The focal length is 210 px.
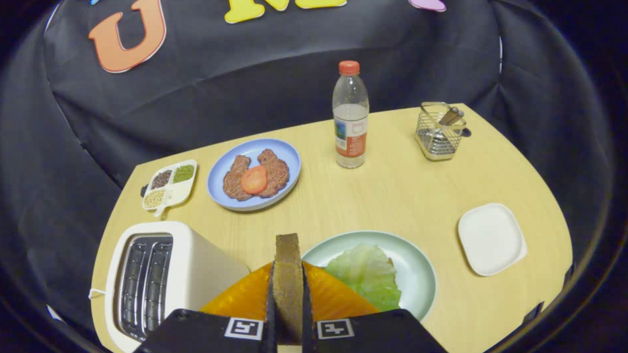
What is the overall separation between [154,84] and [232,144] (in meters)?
0.37

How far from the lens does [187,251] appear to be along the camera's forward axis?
149mm

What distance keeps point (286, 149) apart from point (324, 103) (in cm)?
29.4

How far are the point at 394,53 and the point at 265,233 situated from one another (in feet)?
2.29

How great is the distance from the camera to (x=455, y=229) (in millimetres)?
289

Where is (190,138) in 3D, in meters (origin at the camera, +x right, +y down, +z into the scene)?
(-0.430, -0.154, 0.645)

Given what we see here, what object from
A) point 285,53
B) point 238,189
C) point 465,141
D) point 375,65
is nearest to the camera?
point 238,189

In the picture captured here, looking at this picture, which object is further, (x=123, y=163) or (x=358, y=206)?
(x=123, y=163)

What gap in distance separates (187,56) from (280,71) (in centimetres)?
29.6

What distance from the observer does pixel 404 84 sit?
2.105ft

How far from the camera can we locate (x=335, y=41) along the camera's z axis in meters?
0.50

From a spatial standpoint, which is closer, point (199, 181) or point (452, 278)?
point (452, 278)

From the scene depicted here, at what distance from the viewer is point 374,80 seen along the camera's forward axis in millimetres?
616

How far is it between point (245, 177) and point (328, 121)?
0.976 ft

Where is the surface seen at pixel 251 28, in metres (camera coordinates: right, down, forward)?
(-0.162, -0.476, 0.432)

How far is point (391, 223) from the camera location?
1.065 ft

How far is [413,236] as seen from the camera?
0.982ft

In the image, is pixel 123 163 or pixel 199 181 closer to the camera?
pixel 199 181

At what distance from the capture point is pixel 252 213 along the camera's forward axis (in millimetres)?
373

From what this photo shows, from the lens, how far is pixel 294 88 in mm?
601

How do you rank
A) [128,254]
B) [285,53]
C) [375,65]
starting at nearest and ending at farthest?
[128,254], [285,53], [375,65]

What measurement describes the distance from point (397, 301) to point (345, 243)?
0.12 meters

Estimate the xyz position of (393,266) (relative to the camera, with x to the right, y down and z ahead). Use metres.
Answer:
(0.112, 0.142, 0.255)
